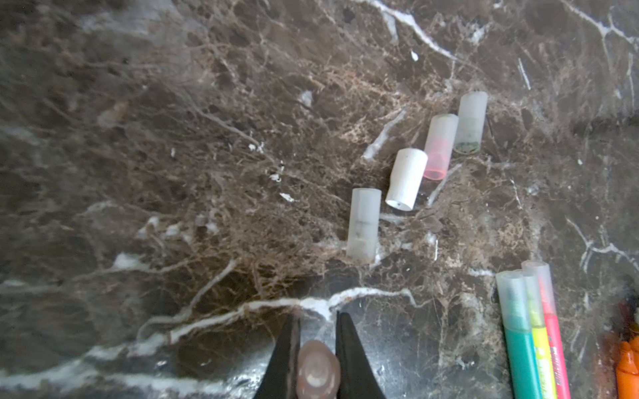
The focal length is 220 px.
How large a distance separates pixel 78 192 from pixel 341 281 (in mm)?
118

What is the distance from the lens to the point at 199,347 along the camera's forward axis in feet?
0.316

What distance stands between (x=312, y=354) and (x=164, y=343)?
6.6cm

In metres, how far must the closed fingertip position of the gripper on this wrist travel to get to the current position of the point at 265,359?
0.034

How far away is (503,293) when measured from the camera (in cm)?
15.7

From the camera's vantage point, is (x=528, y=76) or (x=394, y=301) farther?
(x=528, y=76)

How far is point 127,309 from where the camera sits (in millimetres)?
88

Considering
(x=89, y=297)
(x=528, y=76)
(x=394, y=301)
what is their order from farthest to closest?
(x=528, y=76) → (x=394, y=301) → (x=89, y=297)

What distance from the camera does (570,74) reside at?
8.39 inches

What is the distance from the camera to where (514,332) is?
0.157 m

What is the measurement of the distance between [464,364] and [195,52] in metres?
0.233

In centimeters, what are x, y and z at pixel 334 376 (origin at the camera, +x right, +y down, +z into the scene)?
(0.5, 4.7, 6.3)

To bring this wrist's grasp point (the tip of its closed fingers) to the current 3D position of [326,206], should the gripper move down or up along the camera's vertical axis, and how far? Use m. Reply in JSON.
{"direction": "up", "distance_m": 0.047}

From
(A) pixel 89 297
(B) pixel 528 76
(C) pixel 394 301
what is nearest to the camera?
(A) pixel 89 297

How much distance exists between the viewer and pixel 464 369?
15.0cm

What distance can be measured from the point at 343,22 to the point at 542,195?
0.683 ft

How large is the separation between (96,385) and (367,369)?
10.2 centimetres

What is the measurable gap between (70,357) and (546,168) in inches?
12.64

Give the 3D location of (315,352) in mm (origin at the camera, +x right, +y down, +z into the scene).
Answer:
(0, 45, 71)

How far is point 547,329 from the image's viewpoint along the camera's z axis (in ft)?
0.543

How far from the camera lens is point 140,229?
9.1 cm

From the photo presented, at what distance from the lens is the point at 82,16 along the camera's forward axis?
3.43 inches

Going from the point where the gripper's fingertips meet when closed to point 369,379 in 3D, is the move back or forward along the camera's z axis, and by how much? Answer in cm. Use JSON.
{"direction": "back", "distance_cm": 3.4}

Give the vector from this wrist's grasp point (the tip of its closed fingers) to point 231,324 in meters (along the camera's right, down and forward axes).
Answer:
(-0.039, 0.002, 0.006)

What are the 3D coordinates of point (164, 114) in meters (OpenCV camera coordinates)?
(-0.065, -0.034, 0.095)

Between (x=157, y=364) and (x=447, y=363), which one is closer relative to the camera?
(x=157, y=364)
